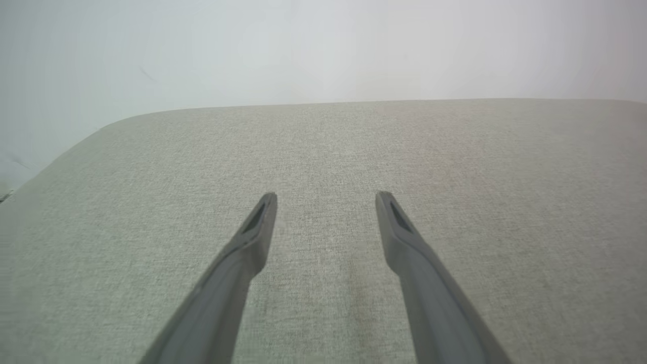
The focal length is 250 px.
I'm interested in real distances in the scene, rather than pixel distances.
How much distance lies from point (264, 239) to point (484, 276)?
15.1 cm

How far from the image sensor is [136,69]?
51.2 cm

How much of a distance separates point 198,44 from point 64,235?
18.25 inches

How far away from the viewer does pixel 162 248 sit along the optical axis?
17.6cm

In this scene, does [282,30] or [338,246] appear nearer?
[338,246]

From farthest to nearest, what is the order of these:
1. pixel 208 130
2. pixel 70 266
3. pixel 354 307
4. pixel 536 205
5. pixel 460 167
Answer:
pixel 208 130
pixel 460 167
pixel 536 205
pixel 70 266
pixel 354 307

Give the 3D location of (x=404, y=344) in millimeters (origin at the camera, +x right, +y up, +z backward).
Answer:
(45, -83, -132)

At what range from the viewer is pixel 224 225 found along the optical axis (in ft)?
0.624

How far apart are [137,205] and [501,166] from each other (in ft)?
1.130

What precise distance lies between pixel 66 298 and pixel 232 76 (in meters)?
0.509

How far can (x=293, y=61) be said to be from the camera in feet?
1.732

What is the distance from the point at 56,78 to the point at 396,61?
762mm

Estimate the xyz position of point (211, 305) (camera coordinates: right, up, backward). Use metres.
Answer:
(-0.028, -0.028, -0.060)

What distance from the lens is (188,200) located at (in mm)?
211

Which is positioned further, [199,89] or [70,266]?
[199,89]

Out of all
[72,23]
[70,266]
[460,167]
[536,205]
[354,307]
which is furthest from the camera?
[72,23]

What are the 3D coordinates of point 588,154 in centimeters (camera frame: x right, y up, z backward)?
(29.0, 4.2, -25.0)

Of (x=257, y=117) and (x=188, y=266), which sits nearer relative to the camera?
(x=188, y=266)

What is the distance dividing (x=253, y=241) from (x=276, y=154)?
0.632 feet

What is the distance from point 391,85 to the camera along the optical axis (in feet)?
1.860

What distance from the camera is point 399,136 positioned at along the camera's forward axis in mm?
285

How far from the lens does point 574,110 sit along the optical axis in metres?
0.344

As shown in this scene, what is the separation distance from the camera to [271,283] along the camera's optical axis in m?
0.156
